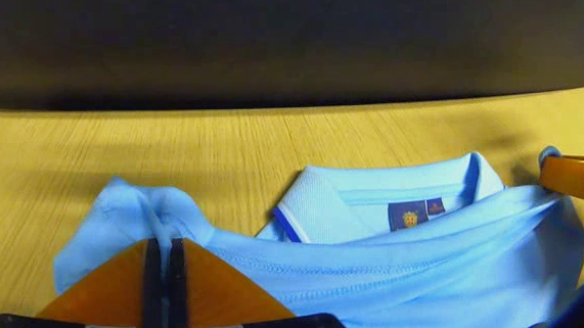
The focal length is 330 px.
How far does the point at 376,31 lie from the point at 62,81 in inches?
9.01

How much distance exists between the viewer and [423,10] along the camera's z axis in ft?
0.638

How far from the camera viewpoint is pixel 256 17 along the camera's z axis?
174 millimetres

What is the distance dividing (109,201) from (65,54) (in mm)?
116

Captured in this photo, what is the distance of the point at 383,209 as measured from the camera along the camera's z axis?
0.214 meters

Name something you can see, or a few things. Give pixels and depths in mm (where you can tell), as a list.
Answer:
- wooden desk (5, 168): 173 mm
- light blue shirt (435, 290)
- small dark label (415, 215): 215 mm

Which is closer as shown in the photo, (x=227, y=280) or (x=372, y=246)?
(x=227, y=280)

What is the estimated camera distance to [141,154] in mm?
216

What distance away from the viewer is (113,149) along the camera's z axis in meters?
0.212

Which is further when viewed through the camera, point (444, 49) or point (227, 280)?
point (444, 49)

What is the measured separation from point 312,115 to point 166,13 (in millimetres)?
154

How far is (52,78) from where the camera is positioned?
0.583ft

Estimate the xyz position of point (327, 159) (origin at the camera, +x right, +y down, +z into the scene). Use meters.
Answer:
(0.027, -0.003, 0.244)

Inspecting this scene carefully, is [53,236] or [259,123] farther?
[259,123]

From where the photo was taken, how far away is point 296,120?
268 millimetres

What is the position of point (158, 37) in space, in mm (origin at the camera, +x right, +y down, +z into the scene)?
(-78, -86, 170)

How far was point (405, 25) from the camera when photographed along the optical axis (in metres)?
0.203

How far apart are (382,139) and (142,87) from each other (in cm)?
19.5
